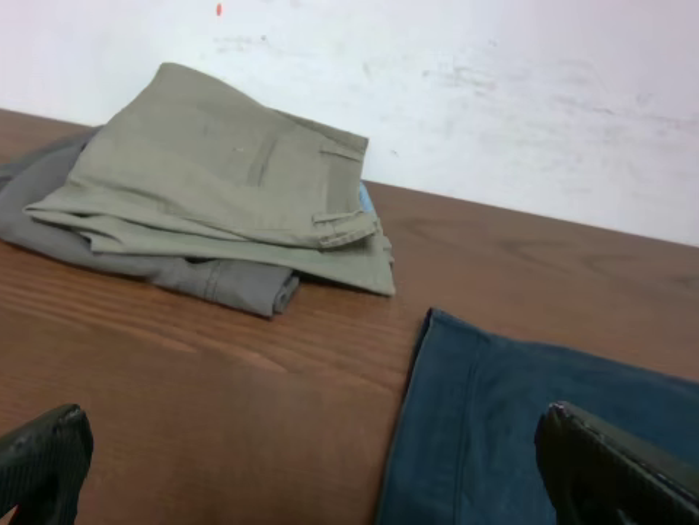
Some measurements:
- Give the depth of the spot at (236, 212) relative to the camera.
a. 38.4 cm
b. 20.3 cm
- a.
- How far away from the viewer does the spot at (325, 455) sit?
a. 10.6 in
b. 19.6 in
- a.
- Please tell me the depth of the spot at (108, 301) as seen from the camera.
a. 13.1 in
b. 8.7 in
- a.
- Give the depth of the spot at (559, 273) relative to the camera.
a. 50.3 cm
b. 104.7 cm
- a.
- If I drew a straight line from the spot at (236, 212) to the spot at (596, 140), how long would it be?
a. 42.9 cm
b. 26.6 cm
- a.
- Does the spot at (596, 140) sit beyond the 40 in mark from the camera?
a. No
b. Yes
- a.
